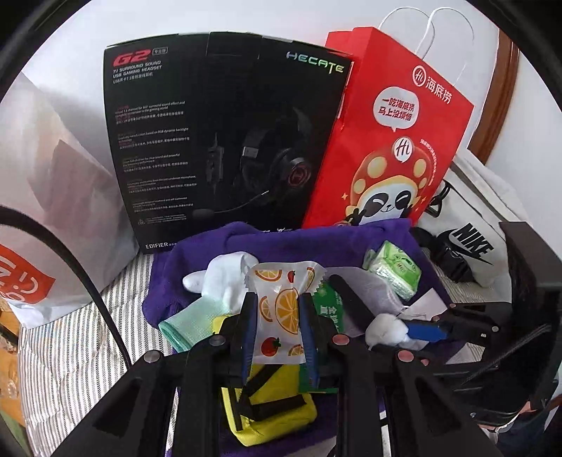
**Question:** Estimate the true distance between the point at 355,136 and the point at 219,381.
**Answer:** 231 mm.

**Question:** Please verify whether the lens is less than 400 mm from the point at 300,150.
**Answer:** Yes.

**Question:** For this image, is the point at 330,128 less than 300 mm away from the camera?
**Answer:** Yes.

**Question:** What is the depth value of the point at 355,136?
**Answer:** 194 mm.

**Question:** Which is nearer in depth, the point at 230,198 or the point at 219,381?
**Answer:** The point at 219,381.

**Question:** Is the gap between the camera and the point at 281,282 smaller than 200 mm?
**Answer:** Yes.

